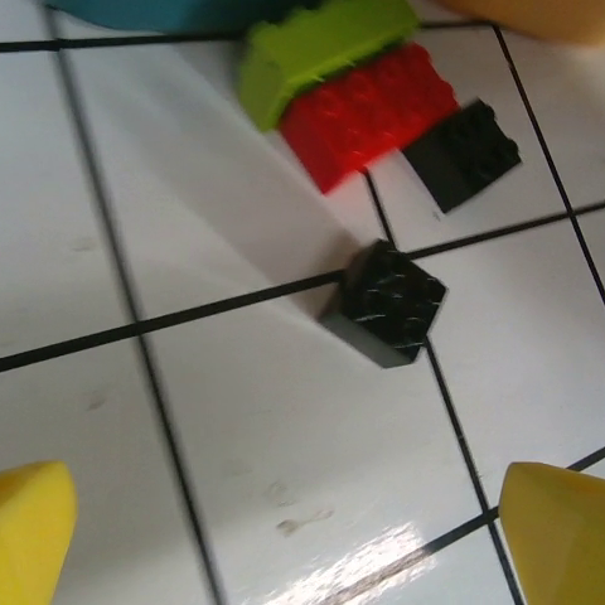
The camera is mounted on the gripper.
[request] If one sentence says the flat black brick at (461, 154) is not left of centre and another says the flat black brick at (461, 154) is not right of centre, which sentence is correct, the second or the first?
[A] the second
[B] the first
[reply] B
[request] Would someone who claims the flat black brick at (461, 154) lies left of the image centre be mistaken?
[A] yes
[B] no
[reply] A
